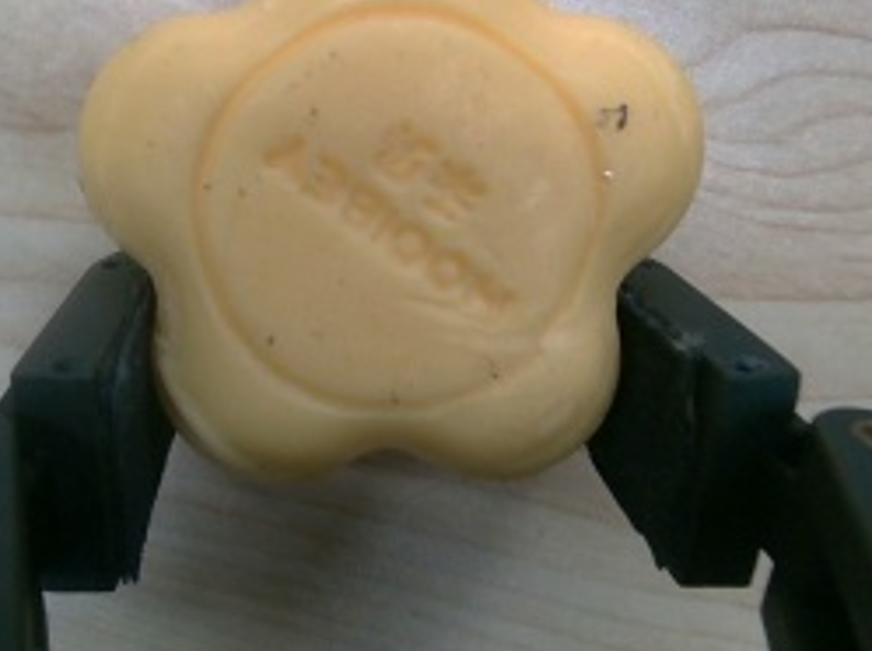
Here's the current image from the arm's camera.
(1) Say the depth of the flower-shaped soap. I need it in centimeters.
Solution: 6.7 centimetres.
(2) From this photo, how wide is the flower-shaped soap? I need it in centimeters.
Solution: 5.8 centimetres.
